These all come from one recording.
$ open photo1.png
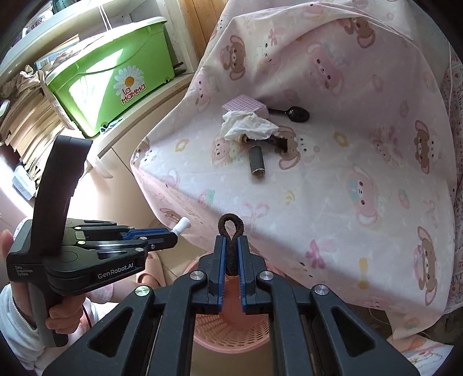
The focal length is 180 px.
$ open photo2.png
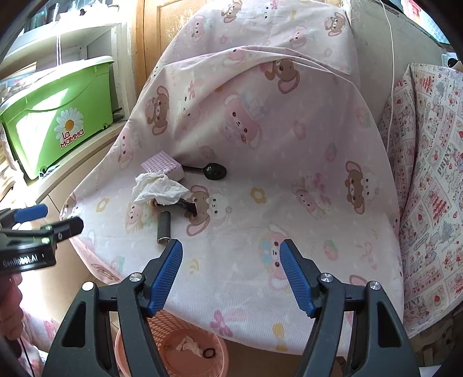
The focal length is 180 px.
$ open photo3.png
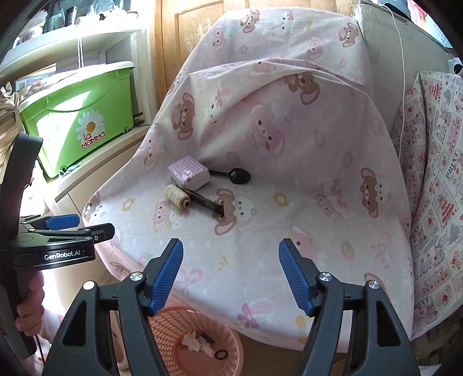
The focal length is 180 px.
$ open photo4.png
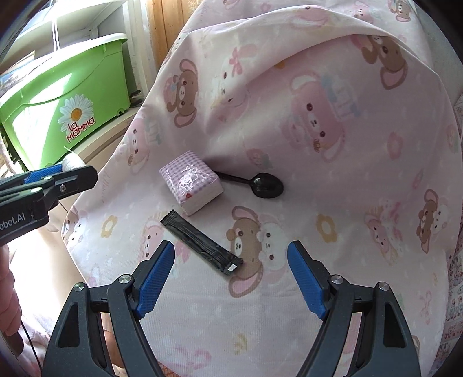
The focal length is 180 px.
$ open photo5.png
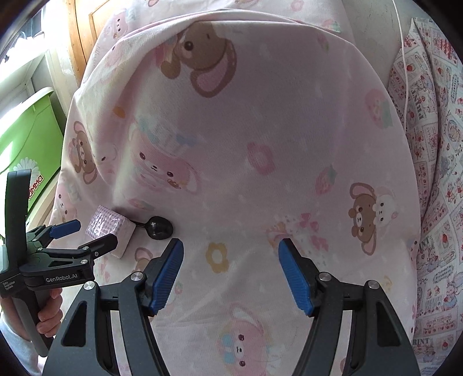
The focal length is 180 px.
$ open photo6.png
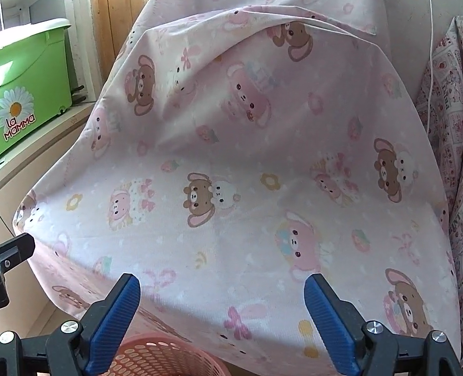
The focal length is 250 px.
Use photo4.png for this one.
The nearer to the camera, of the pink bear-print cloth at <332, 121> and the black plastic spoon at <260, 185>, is the pink bear-print cloth.
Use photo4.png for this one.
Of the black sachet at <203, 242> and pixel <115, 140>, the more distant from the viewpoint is pixel <115, 140>.
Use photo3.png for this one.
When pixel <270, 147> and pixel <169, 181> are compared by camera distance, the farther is pixel <169, 181>.
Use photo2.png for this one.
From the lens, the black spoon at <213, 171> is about 29.8 centimeters away.
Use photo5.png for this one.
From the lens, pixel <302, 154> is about 12.0 centimeters away.
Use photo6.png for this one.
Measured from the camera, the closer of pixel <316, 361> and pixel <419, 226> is pixel <316, 361>.
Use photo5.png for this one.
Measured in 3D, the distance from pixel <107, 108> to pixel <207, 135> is 8.7 centimeters.
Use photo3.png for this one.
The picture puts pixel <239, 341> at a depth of 26.7 centimeters.
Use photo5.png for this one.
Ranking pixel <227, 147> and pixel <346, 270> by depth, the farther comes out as pixel <346, 270>.
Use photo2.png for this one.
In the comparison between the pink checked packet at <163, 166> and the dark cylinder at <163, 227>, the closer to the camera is the dark cylinder.
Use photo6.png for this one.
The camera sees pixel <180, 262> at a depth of 21.6 centimeters.
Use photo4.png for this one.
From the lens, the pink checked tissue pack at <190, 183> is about 19.0 centimeters away.
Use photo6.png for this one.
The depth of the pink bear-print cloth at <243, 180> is 31.9 centimeters.
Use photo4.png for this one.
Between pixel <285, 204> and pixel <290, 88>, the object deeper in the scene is pixel <285, 204>.
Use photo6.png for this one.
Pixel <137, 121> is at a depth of 36.7 centimeters.
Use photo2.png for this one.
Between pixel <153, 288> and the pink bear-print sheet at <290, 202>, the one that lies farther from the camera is the pink bear-print sheet at <290, 202>.
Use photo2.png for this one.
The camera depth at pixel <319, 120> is 20.8 centimeters.
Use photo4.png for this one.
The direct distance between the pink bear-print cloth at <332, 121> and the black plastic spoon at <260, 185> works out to 11.0 centimeters.
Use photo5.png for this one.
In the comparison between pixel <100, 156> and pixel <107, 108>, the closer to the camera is pixel <107, 108>.
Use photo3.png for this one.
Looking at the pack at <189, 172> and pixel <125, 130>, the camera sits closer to the pack at <189, 172>.
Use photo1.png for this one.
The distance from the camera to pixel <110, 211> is 49.2 centimeters.
